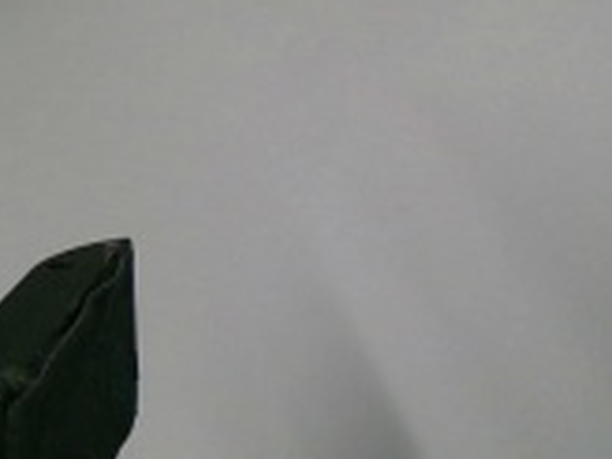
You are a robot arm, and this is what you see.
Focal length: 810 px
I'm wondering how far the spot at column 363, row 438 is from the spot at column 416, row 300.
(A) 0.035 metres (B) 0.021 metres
(A) 0.035 metres
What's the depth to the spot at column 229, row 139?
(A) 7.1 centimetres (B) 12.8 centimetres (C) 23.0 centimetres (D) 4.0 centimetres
(C) 23.0 centimetres
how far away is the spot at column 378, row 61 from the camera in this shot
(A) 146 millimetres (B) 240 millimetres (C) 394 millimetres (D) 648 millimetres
(B) 240 millimetres
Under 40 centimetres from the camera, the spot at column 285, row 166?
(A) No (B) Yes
(B) Yes
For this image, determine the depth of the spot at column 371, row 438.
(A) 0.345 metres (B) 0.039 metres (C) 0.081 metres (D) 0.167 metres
(D) 0.167 metres
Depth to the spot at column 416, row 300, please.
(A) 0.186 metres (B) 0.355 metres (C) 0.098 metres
(A) 0.186 metres
